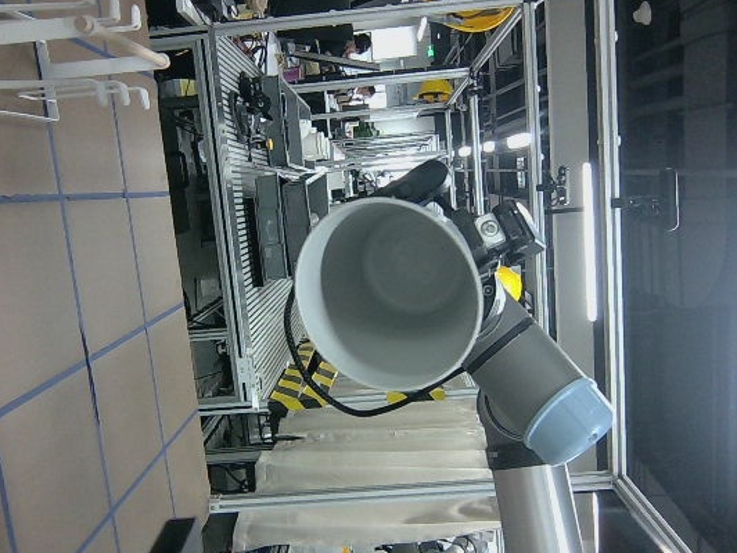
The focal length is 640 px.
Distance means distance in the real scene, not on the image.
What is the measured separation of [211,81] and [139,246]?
0.87m

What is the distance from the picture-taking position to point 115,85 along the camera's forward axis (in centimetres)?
85.5

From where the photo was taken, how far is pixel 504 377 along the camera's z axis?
1.723ft

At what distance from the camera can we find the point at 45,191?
33.56 inches

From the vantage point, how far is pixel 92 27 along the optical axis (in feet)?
2.11

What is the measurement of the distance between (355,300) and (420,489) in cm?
155.0

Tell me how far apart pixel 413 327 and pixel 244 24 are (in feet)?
5.50

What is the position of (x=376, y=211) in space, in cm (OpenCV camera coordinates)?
(0.4, -3.6, 36.1)

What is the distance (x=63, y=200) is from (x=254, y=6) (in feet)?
5.13

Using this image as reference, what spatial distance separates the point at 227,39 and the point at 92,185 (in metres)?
1.19

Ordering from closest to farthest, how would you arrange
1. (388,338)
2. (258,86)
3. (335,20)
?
(388,338), (335,20), (258,86)

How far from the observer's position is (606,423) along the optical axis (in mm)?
524

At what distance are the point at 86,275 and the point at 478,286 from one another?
767 mm

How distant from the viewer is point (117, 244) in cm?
106.9

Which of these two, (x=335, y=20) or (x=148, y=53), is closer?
(x=148, y=53)

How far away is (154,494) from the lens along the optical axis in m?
1.14

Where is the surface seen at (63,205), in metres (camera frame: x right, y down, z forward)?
(-0.434, -0.100, 0.901)

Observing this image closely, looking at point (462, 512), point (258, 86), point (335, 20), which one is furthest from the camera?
point (462, 512)

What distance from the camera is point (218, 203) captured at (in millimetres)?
1899

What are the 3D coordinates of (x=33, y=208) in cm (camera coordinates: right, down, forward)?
(-43.3, -8.8, 82.1)

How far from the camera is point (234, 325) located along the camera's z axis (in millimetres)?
1981

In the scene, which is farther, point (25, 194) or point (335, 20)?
point (335, 20)

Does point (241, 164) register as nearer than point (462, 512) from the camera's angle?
Yes
